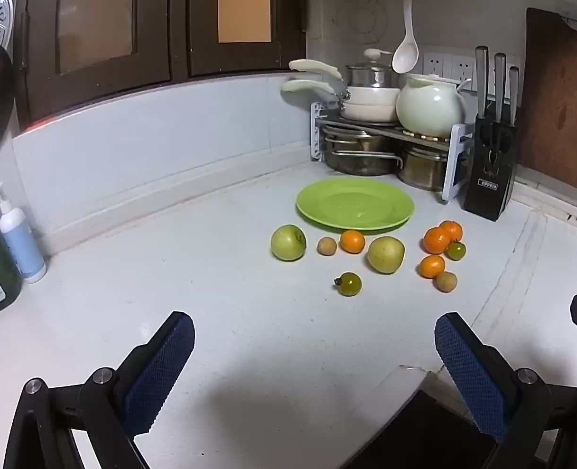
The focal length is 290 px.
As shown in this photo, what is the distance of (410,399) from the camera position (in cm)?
22.0

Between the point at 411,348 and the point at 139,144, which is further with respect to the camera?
the point at 139,144

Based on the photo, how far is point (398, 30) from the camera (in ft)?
1.887

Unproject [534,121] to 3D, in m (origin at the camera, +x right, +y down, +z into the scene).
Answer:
(0.537, -0.252, 0.436)

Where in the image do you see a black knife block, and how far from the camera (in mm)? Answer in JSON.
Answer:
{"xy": [491, 165], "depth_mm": 447}

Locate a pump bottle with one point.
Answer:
(22, 237)

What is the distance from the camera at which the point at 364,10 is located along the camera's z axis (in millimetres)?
593

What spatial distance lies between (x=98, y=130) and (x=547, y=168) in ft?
3.116

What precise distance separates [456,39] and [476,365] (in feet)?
2.564

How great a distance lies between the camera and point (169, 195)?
0.590 metres

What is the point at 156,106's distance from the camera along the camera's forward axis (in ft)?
1.671

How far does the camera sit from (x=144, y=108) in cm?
49.4

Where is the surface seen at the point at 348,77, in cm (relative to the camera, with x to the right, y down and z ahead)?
(14.2, -39.0, 64.0)

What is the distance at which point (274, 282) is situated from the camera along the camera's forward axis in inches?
14.83

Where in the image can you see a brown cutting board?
(572, 104)

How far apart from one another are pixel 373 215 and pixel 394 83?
365 millimetres

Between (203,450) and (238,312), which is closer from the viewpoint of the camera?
(203,450)

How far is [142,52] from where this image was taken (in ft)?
1.589

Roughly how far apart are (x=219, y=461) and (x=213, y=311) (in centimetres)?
18.3

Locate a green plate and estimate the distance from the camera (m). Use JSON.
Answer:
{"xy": [355, 204], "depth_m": 0.548}
